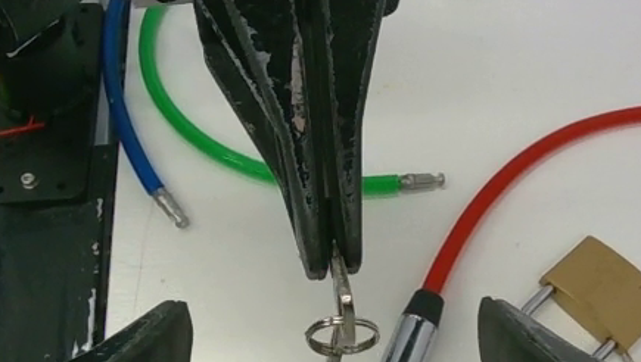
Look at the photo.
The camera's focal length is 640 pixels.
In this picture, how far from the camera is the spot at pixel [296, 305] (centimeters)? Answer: 39.4 centimeters.
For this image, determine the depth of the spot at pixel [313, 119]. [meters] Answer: 0.151 meters.
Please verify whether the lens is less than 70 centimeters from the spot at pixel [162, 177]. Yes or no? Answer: Yes.
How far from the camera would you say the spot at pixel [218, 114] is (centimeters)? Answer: 48.9 centimeters.
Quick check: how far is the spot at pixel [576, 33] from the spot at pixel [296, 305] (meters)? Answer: 0.358 meters.
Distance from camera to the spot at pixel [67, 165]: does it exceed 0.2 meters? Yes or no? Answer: Yes.
